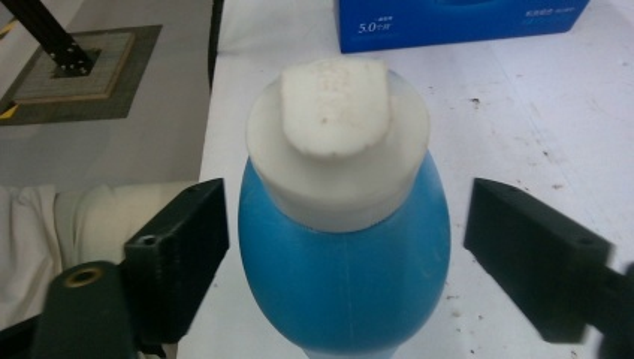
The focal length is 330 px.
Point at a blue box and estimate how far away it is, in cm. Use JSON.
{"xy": [379, 24], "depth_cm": 32.3}
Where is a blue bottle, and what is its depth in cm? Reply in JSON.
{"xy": [355, 304], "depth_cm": 8.2}
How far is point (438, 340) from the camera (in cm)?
20.2
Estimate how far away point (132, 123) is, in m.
1.190
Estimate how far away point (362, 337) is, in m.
0.085
